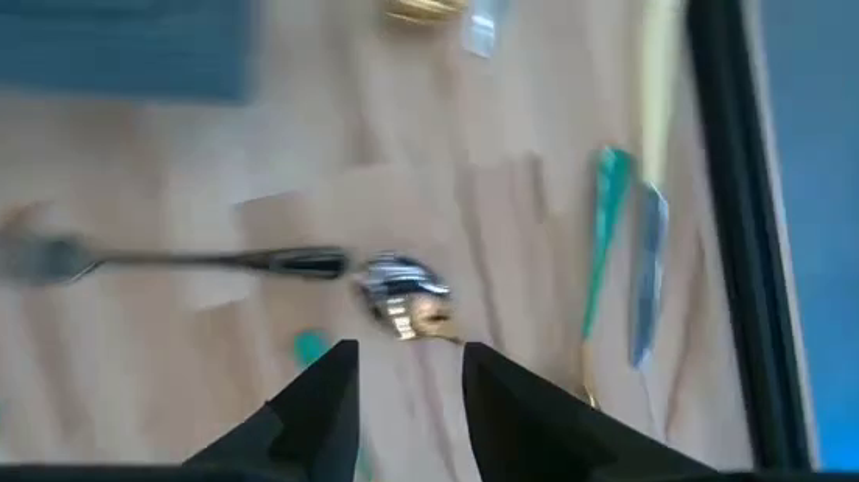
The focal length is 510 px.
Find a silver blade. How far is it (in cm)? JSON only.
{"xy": [654, 218], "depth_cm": 28.4}
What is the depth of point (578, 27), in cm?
27.8
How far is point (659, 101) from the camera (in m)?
0.27
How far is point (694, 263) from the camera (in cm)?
28.8
